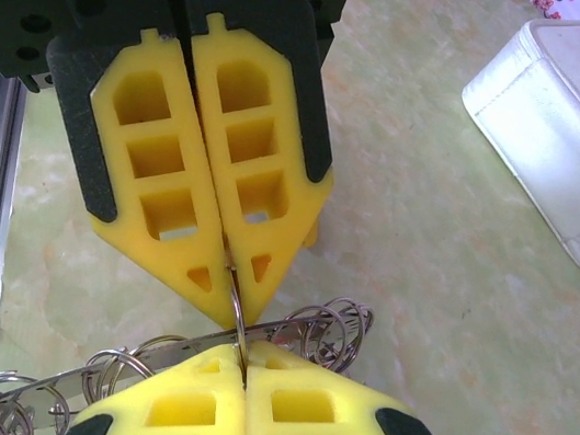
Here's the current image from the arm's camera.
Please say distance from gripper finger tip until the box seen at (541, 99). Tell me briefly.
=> Distance is 0.437 m.
